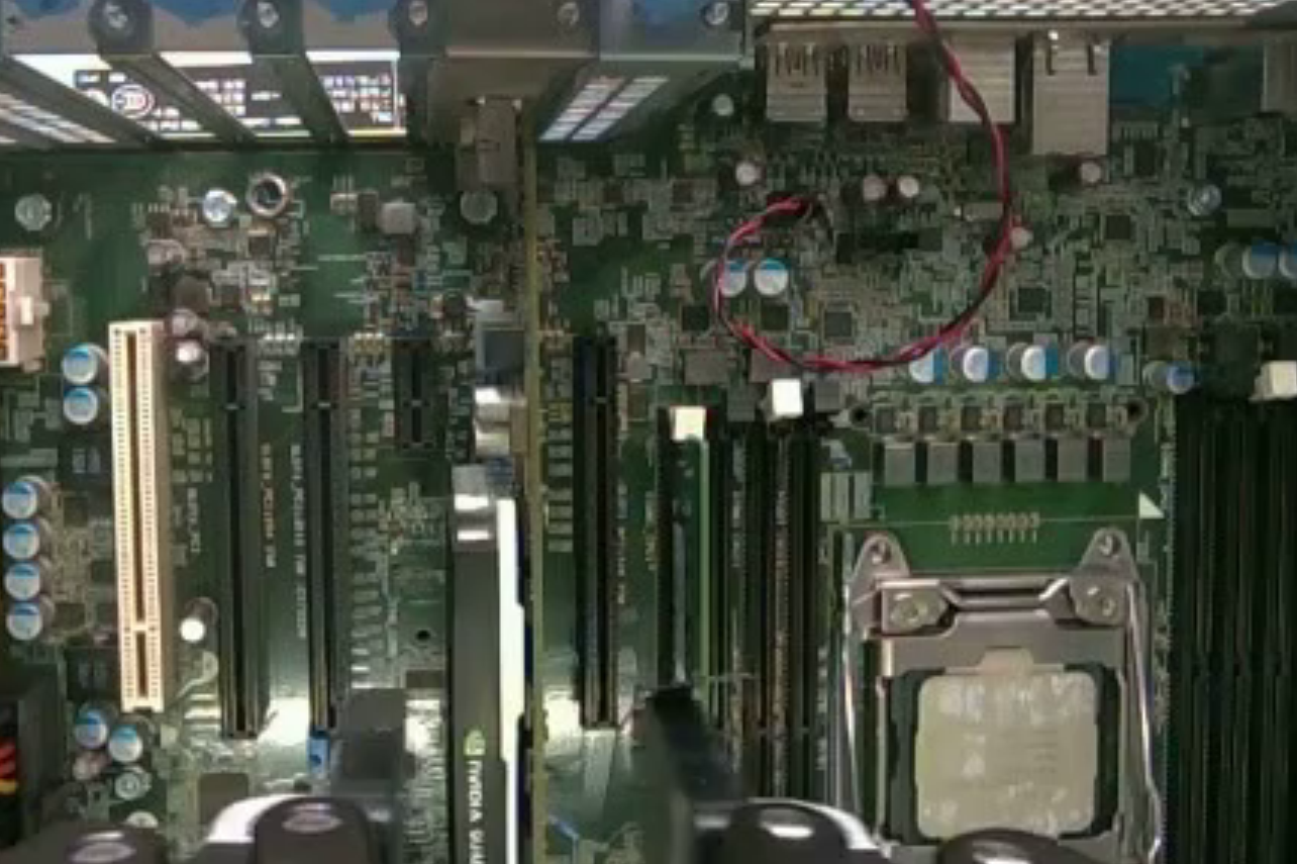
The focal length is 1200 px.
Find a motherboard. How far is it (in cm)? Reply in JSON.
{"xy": [398, 471], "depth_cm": 27.4}
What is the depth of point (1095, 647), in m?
0.278
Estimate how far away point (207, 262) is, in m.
0.270
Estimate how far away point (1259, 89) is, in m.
0.254
